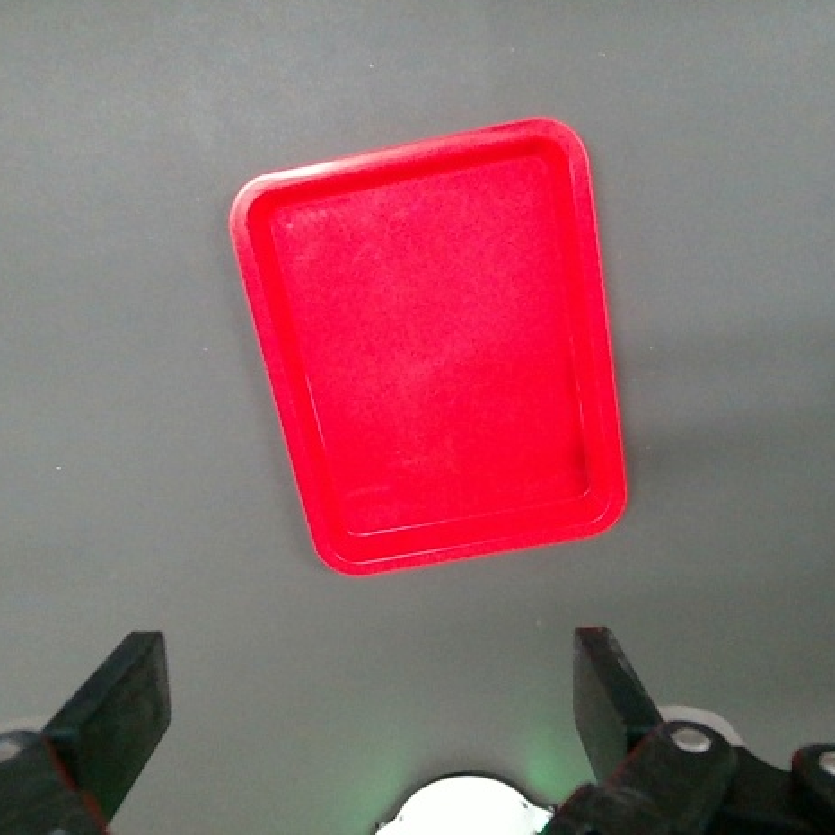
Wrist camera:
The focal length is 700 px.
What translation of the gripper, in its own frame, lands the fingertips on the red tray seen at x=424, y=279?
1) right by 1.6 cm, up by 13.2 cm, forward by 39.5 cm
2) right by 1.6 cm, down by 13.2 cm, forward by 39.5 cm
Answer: 1)
